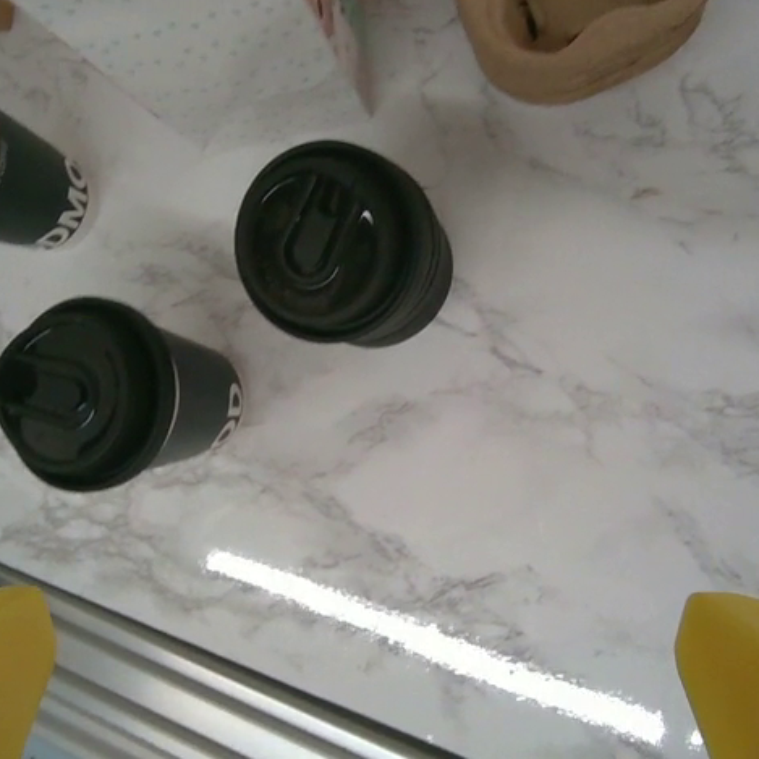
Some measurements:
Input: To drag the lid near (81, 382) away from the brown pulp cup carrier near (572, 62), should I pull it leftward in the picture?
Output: yes
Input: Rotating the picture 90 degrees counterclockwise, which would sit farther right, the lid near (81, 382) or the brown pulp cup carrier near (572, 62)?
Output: the lid
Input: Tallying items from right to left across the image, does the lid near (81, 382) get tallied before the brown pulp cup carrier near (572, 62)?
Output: no
